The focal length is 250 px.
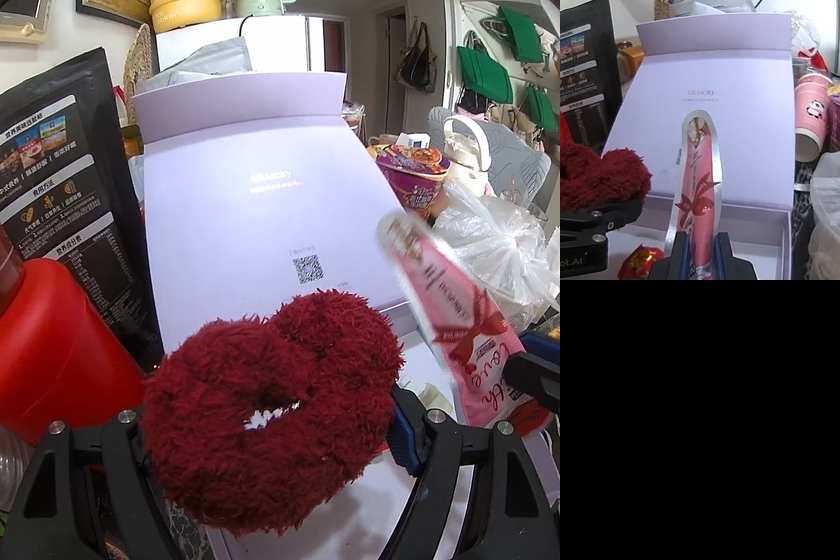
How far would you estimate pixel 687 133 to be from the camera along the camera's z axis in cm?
17.2

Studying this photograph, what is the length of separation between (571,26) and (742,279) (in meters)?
0.353

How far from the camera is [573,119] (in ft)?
1.043

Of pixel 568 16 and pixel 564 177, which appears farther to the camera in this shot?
pixel 568 16

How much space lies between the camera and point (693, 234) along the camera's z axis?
115 millimetres

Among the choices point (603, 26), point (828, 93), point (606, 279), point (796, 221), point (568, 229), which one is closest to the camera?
point (568, 229)

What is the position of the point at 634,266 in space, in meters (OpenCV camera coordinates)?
(-0.062, 0.117, 0.203)

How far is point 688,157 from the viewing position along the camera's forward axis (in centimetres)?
15.6

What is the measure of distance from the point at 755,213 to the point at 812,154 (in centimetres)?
18.4

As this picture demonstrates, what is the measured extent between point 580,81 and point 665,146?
0.523ft

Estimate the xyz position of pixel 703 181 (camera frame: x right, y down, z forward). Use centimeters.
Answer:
(0.2, 2.3, 13.5)

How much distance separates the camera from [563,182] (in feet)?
0.519

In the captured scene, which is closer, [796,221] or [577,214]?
[577,214]

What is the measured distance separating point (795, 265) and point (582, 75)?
348 millimetres

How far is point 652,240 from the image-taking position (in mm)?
257

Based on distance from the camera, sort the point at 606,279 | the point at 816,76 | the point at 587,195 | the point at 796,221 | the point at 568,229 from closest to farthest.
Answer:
the point at 568,229
the point at 587,195
the point at 606,279
the point at 796,221
the point at 816,76

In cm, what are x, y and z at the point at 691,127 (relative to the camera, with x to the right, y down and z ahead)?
(-0.6, -0.9, 17.4)

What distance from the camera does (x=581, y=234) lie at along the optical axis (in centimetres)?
11.1

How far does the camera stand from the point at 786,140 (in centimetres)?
24.4

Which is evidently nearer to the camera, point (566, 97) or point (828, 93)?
point (566, 97)

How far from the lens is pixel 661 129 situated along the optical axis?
0.287 metres

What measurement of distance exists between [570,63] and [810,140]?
35.7 cm

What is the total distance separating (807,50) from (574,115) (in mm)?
578
